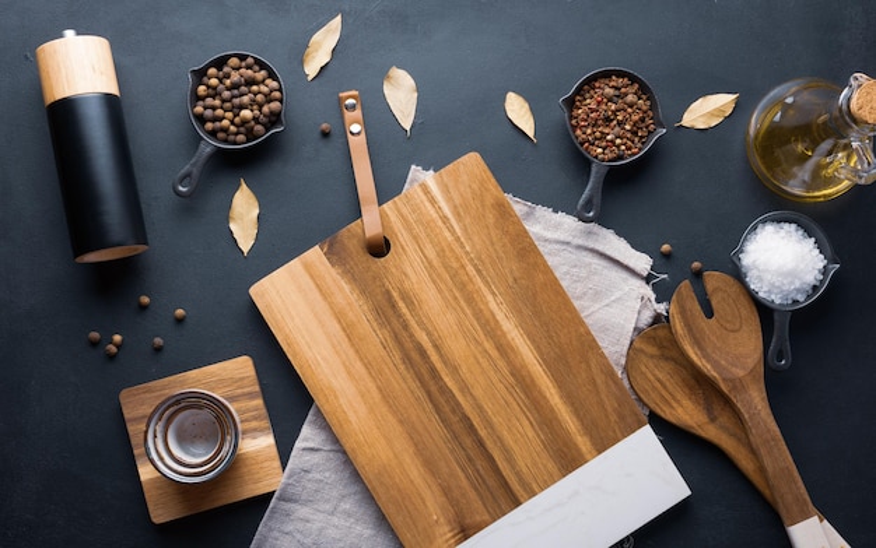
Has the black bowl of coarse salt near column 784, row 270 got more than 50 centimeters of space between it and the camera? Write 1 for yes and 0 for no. 1
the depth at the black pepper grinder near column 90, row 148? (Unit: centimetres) That's 96.2 centimeters.
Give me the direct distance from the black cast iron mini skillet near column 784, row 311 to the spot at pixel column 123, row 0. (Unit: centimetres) About 55.9 centimeters apart.
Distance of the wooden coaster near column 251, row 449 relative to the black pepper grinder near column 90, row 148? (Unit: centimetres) That's roughly 25.3 centimeters.
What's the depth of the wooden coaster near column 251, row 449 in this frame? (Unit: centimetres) Roughly 99.5 centimeters.
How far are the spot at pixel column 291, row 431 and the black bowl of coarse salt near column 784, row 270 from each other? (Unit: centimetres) The distance is about 39.2 centimeters.
